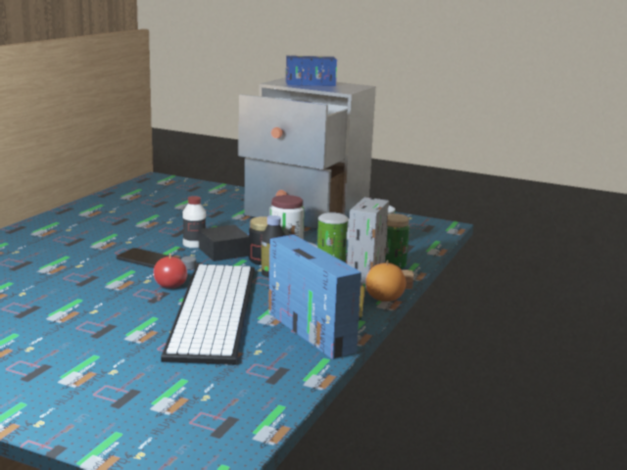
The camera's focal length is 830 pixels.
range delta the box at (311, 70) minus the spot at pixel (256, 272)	0.33 m
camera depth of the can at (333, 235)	1.82 m
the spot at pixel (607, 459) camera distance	2.73 m
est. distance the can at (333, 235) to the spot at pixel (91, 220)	0.69 m
